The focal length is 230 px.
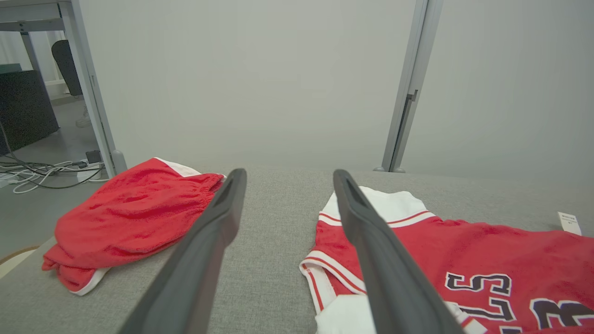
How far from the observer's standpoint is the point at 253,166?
19.20 inches

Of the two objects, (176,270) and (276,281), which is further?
(276,281)

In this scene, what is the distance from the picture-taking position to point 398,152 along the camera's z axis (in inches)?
29.72

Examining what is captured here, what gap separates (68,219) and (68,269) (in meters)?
0.078

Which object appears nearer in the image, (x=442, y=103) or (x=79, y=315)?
(x=79, y=315)

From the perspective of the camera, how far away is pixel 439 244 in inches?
10.22

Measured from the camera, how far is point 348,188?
3.57 inches

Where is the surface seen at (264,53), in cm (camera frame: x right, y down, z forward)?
(-9.3, -31.2, 65.3)

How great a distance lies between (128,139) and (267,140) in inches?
20.29

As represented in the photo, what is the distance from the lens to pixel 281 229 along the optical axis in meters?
0.298

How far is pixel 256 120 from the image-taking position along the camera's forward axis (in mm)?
738

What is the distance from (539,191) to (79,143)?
85.66 inches

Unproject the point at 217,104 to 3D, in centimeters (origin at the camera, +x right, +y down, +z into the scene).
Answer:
(-25.2, -18.4, 72.5)

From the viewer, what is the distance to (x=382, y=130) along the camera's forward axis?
0.719 meters

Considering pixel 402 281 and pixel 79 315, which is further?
pixel 79 315

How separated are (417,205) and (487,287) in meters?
0.127

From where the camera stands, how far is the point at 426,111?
688 mm

